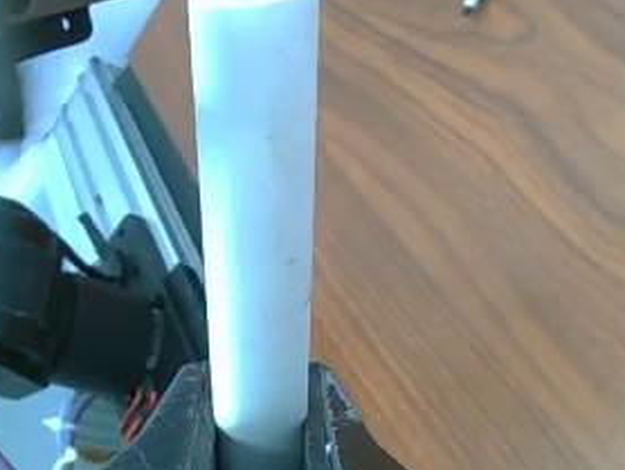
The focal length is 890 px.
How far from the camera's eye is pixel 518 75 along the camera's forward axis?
1.228ft

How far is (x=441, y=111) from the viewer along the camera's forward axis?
402mm

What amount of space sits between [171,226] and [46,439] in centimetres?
17.4

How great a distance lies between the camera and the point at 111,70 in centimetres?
70.1

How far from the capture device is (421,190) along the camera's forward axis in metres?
0.396

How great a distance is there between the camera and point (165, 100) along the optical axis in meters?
0.613

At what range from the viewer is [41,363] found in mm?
432

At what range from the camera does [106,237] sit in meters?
0.595

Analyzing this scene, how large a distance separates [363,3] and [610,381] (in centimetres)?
25.2

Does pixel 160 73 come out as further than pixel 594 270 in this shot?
Yes

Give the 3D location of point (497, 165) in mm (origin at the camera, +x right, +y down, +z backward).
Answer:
(75, -28, -367)

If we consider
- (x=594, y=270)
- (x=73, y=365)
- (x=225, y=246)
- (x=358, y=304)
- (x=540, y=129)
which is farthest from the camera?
(x=73, y=365)

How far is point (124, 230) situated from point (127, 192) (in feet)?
0.132

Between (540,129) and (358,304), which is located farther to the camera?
(358,304)

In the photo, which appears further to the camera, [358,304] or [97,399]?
[97,399]

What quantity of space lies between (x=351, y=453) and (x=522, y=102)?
289mm

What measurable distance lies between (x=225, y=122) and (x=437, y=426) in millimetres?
283

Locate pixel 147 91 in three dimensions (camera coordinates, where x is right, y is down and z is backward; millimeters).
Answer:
(-119, -103, -637)

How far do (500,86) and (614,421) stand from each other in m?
0.153

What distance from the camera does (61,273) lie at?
1.477 ft

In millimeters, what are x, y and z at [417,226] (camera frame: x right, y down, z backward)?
(45, -4, -391)

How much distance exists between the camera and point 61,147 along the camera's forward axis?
0.710 metres

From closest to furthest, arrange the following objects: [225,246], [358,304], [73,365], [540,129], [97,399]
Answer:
[225,246] < [540,129] < [358,304] < [73,365] < [97,399]
